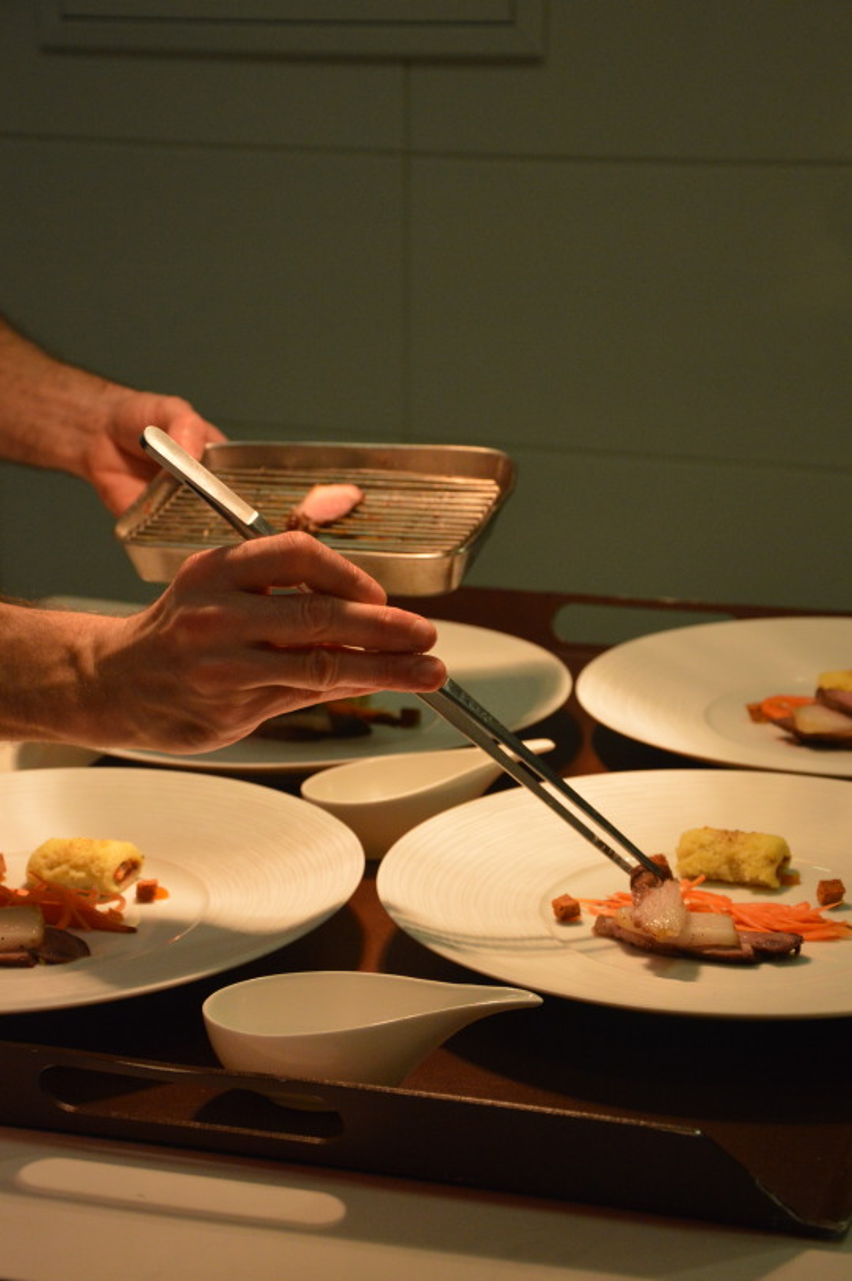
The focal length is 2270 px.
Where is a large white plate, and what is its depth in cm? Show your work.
Pixel: (467, 660)
Edges: (113, 755), (561, 663)
Apparent span = √((561 - 113)² + (755 - 663)²) = 457 px
Physical span ≈ 27.9 cm
Depth = focal length × physical span / apparent span = 2270 × 27.9 / 457 = 138.6 cm
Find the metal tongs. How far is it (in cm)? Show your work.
Pixel: (444, 698)
Edges: (146, 432), (658, 878)
Apparent span = √((658 - 146)² + (878 - 432)²) = 679 px
Physical span ≈ 31.6 cm
Depth = focal length × physical span / apparent span = 2270 × 31.6 / 679 = 105.6 cm
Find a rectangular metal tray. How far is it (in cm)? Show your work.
Pixel: (375, 536)
Edges: (119, 521), (508, 495)
Apparent span = √((508 - 119)² + (521 - 495)²) = 390 px
Physical span ≈ 23.4 cm
Depth = focal length × physical span / apparent span = 2270 × 23.4 / 390 = 136.2 cm
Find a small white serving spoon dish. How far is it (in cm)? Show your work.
Pixel: (345, 1024)
Edges: (209, 1033), (541, 1001)
Apparent span = √((541 - 209)² + (1033 - 1001)²) = 334 px
Physical span ≈ 14.1 cm
Depth = focal length × physical span / apparent span = 2270 × 14.1 / 334 = 95.8 cm
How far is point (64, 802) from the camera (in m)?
1.229
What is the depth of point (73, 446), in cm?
157.0
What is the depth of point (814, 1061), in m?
0.984
